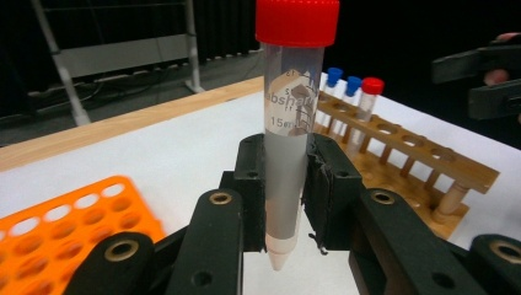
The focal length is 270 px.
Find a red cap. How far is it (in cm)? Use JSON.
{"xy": [295, 22], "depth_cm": 6.2}
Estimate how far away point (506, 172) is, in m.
0.381
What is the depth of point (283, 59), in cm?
6.8
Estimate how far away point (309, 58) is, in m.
0.067
